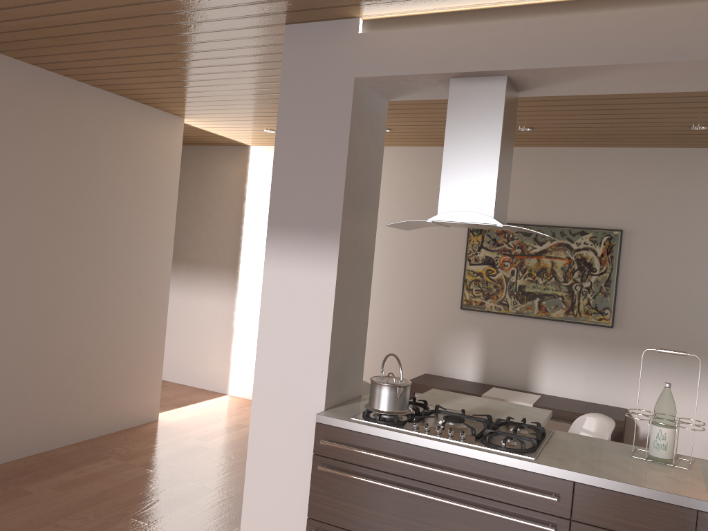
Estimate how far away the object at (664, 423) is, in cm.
248.1
